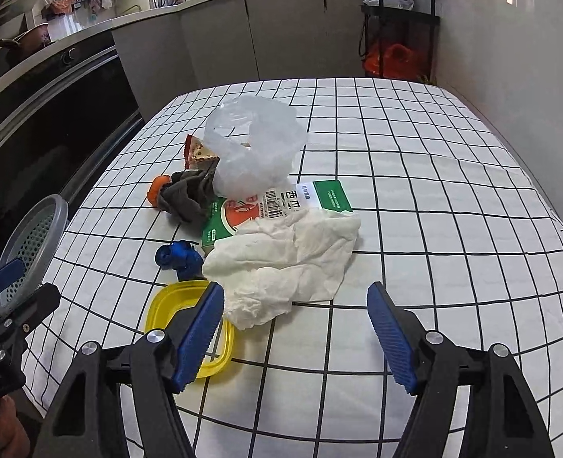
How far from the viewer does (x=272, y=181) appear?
8.17 inches

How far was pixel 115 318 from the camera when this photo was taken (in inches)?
7.10

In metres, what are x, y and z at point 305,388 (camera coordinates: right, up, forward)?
(0.013, -0.100, 0.132)

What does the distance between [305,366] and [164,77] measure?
46.59 inches

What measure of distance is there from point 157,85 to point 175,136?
2.377 feet

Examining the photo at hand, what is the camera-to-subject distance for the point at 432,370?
0.054m

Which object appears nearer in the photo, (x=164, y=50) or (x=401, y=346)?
(x=401, y=346)

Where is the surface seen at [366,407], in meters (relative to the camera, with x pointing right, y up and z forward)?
(0.050, -0.110, 0.117)

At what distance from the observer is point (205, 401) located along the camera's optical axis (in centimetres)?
13.1

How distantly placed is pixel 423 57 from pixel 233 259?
0.894 meters

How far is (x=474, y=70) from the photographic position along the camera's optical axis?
1.232 ft

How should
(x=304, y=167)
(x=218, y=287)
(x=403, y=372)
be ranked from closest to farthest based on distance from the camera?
(x=403, y=372) < (x=218, y=287) < (x=304, y=167)

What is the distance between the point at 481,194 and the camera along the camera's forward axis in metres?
0.204

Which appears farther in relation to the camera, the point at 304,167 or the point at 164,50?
the point at 164,50

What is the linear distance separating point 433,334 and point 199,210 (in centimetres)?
17.4

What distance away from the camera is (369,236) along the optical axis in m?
0.198

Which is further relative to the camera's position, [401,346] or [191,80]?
[191,80]

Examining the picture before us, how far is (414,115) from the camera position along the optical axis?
0.324 m

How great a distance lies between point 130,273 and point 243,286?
142mm

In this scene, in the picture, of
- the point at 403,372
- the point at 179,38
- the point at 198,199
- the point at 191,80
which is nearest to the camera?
the point at 403,372

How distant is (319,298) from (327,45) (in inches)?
45.68

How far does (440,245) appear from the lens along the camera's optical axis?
179mm

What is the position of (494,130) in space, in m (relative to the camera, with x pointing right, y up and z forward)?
(0.472, 0.223, 0.364)
